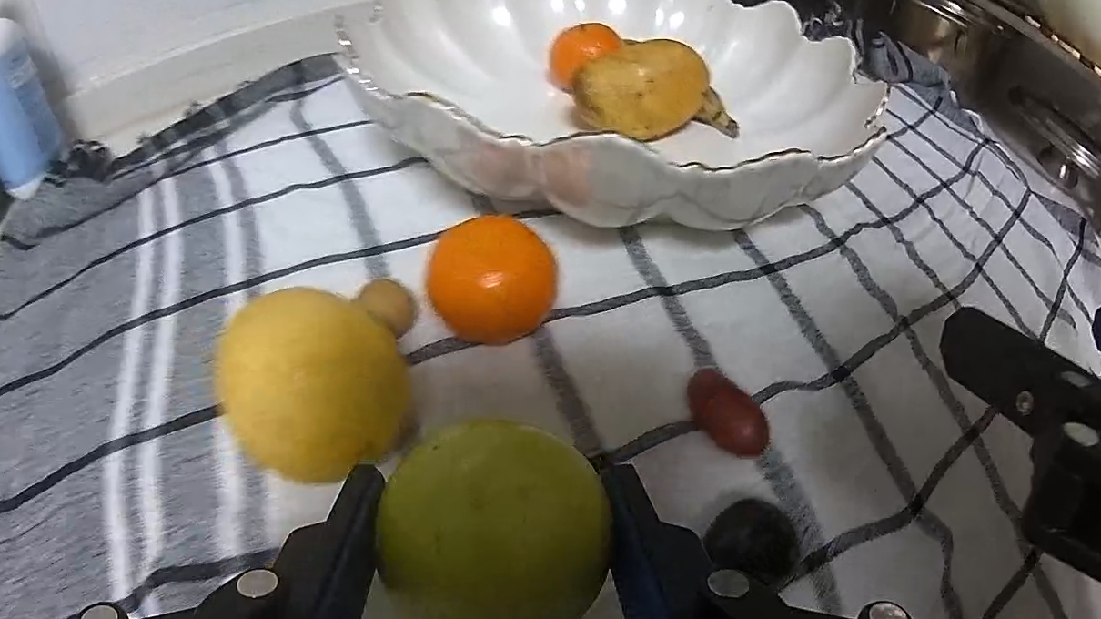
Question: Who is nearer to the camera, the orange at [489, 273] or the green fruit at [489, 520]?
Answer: It looks like the green fruit is nearer.

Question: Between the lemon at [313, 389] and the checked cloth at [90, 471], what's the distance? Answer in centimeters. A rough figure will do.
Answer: Straight line: 11 cm.

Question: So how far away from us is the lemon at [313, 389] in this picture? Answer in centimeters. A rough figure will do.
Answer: Somewhere near 13 cm.

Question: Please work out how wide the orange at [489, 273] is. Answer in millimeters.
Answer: That'd be about 43 mm.

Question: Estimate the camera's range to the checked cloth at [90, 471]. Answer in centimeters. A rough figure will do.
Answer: Roughly 16 cm from the viewpoint.

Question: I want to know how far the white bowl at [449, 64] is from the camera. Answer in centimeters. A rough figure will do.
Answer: I'd say 32 cm.

